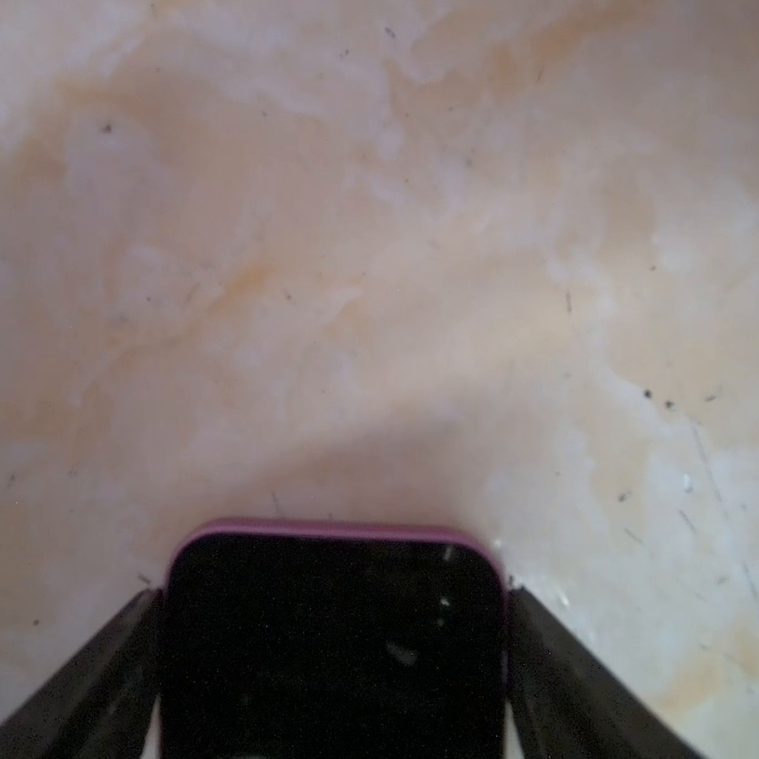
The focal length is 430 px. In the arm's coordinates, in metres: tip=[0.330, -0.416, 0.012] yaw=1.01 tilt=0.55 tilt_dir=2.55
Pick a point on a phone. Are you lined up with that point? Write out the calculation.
Phone: pixel (334, 629)
Spot straight below the gripper: (328, 620)
Error right in the image ≈ 0.001 m
Error up in the image ≈ 0.000 m
Image right, in the arm's axes = (cos(yaw), sin(yaw)) = (cos(1.01), sin(1.01)) = (0.532, 0.847)
Image up, in the arm's axes = (-sin(yaw), cos(yaw)) = (-0.847, 0.532)
Move = error right · image right + error up · image up = 0.001 · (0.532, 0.847) + 0.000 · (-0.847, 0.532) = (0.001, 0.001) m
Target = tip + move = (0.330, -0.416) + (0.001, 0.001) = (0.331, -0.415) m
Distance to move = √(0.001² + 0.001²) = 0.001 m
Lined up (within 0.02 m)? 0.001 < 0.02, so yes
